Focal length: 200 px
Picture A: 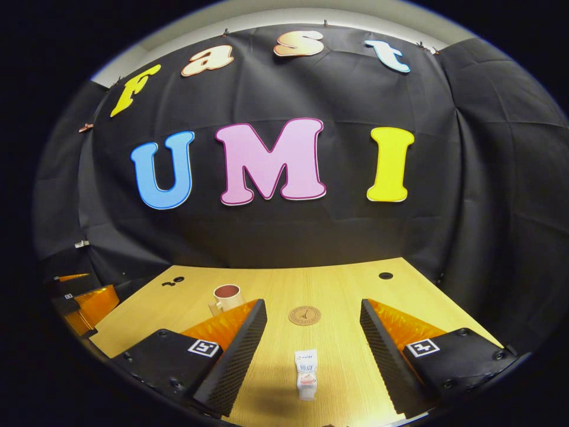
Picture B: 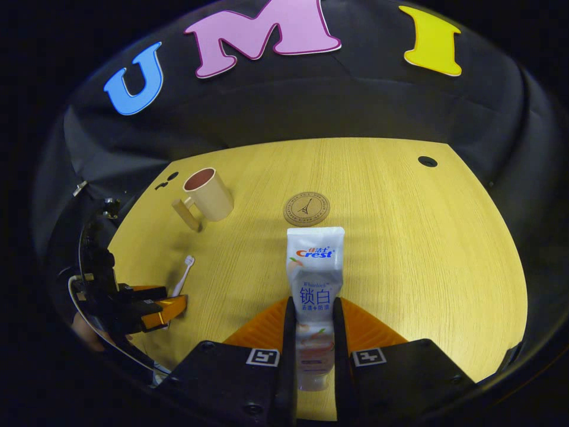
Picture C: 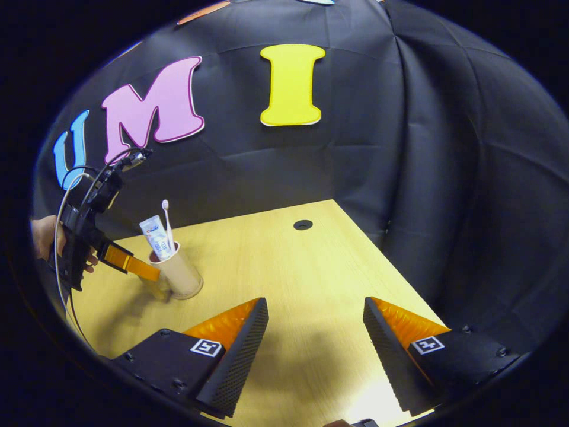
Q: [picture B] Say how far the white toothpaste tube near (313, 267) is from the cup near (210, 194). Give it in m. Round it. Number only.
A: 0.30
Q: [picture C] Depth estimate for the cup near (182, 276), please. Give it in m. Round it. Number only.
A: 0.32
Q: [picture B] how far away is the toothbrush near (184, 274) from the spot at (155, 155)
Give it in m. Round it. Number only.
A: 0.64
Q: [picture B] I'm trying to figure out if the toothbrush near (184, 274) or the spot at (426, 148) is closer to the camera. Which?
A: toothbrush near (184, 274)
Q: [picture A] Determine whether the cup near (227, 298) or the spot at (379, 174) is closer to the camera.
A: cup near (227, 298)
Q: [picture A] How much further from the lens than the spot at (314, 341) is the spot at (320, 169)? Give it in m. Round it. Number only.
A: 0.27
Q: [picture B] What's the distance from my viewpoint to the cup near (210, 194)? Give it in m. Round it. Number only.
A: 0.35
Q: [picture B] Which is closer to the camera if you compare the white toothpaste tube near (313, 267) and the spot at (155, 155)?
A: white toothpaste tube near (313, 267)
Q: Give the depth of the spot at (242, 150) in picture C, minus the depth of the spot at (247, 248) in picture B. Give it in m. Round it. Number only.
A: 0.18
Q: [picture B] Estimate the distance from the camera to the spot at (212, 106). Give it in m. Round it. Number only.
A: 0.46
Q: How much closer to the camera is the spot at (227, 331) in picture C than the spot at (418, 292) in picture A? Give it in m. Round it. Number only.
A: 0.36
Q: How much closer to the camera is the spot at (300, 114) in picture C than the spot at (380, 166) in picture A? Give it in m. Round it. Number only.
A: 0.13
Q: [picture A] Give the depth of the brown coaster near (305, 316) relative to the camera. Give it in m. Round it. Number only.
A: 0.45
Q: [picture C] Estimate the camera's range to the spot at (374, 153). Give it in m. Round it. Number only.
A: 0.54
